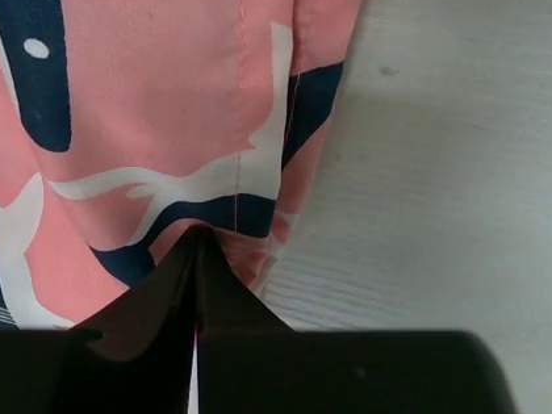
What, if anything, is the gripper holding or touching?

The gripper appears to be touching a patterned piece of fabric.

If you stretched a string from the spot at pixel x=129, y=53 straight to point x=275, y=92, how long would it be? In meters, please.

0.036

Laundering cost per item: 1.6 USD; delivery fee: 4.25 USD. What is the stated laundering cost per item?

1.6 USD

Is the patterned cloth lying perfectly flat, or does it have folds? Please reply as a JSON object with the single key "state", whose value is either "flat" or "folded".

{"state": "folded"}

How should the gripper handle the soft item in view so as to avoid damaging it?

Grip gently and lift slowly

